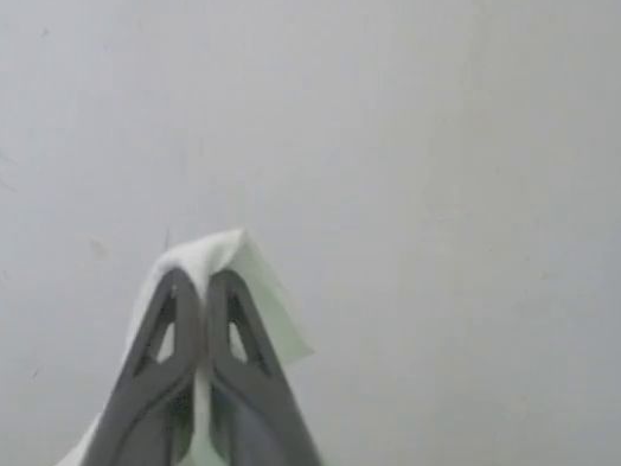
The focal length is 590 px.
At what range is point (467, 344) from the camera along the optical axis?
506mm

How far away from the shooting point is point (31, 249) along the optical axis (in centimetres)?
48.3

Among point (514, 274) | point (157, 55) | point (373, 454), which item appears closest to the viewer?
point (157, 55)

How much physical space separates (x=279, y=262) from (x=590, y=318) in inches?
9.53

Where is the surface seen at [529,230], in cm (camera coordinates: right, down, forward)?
(15.9, -0.2, 46.9)

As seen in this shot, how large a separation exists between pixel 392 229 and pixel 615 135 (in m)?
0.164

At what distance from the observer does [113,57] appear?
427mm

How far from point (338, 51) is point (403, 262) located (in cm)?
17.0

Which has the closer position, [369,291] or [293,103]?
[293,103]

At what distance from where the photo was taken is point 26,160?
1.491 ft

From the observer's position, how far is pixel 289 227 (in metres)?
0.472

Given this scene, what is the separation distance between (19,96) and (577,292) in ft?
1.517

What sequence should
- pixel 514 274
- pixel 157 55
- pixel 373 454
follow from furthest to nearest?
pixel 373 454, pixel 514 274, pixel 157 55

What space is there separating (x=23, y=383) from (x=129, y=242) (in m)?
0.195

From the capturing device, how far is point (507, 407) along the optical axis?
0.527m

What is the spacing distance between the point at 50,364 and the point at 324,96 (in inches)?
13.82

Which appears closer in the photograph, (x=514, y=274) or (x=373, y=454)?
(x=514, y=274)

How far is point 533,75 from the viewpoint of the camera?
43.0cm

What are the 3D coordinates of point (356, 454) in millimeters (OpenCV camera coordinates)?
(38, 200, 551)

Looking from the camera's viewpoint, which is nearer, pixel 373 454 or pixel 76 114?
pixel 76 114

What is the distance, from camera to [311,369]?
51.9 cm

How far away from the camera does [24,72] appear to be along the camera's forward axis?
16.95 inches

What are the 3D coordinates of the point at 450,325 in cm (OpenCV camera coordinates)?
(10.9, 7.4, 50.0)
